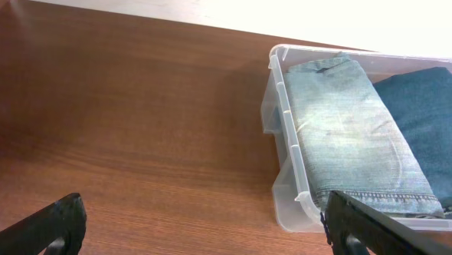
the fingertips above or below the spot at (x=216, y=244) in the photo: above
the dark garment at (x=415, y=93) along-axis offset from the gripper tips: 28.9 cm
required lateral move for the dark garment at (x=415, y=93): right
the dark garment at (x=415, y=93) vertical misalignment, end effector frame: down 6.2 cm
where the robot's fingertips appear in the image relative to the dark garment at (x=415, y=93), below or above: below
